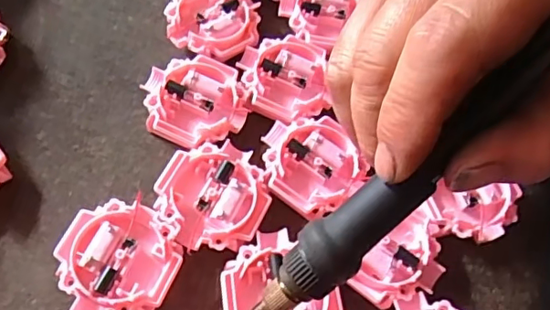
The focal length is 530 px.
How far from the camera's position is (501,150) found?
15.9cm

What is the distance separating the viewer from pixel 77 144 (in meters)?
0.269

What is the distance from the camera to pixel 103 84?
0.942 ft

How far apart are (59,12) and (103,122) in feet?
0.261

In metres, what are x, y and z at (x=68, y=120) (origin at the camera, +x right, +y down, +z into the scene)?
(-0.108, -0.018, 0.275)

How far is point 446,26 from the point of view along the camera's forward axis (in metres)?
0.146

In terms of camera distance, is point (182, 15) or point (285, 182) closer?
point (285, 182)

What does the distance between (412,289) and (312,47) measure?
141 mm

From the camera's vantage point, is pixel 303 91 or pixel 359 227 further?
pixel 303 91

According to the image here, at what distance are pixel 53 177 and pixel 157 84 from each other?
7.1 cm

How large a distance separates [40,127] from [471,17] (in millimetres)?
216

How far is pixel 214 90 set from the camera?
279mm

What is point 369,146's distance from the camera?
0.181 metres

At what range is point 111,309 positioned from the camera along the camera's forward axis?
22.6cm

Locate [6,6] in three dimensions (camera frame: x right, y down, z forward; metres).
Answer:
(-0.155, -0.085, 0.298)

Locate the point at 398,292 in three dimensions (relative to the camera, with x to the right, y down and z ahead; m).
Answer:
(0.057, 0.063, 0.250)

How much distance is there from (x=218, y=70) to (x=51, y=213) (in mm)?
112

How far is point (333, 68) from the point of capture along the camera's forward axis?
0.617ft

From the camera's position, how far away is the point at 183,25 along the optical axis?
11.81 inches

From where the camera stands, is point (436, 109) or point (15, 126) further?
point (15, 126)

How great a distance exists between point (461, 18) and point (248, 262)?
145mm

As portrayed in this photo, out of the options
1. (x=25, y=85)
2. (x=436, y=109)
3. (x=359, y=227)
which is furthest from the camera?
(x=25, y=85)

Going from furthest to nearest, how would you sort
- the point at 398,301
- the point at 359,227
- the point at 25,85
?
the point at 25,85
the point at 398,301
the point at 359,227
